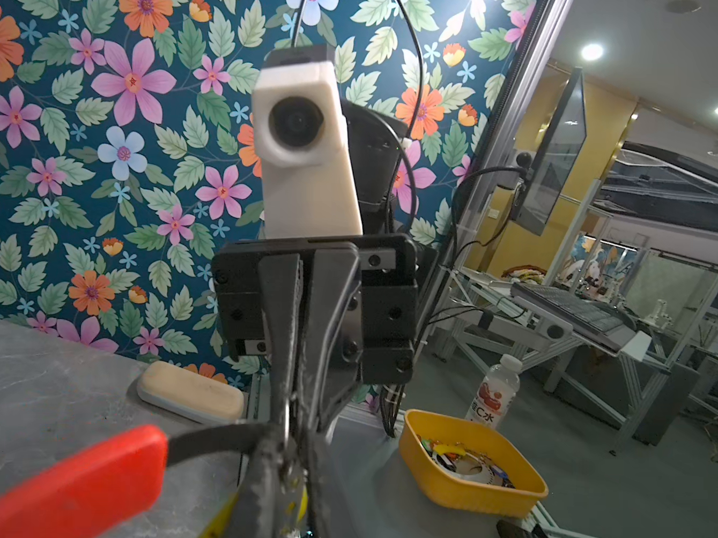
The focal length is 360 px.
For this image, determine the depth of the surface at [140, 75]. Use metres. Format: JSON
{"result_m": 0.557}
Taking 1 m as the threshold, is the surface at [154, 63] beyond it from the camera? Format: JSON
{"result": false}
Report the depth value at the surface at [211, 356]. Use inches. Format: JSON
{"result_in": 28.3}
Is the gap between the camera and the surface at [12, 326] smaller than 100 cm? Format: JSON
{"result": true}
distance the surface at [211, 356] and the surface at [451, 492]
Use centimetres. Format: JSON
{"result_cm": 48.9}
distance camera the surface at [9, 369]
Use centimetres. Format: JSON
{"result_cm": 47.3}
